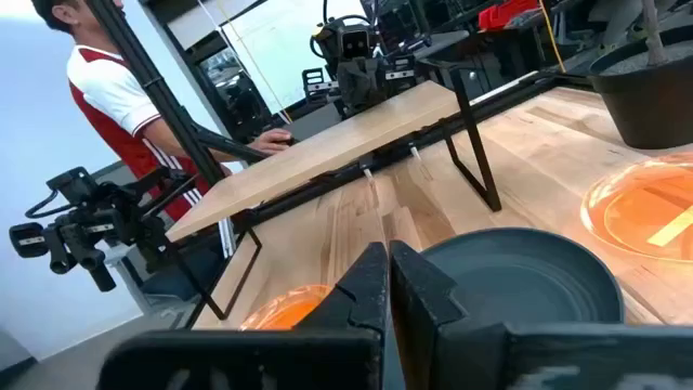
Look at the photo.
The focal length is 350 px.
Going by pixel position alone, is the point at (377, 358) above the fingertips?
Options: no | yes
no
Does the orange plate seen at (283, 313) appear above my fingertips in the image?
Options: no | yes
no
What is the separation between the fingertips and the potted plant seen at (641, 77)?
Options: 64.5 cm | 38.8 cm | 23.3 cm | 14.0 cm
38.8 cm
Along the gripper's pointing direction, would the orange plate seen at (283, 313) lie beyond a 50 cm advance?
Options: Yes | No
No
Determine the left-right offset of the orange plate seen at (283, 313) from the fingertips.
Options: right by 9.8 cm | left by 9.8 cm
left by 9.8 cm
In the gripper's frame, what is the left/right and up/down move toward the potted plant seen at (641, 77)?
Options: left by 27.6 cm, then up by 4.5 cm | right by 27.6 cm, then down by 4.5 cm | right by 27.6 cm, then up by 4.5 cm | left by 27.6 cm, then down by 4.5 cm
right by 27.6 cm, then up by 4.5 cm
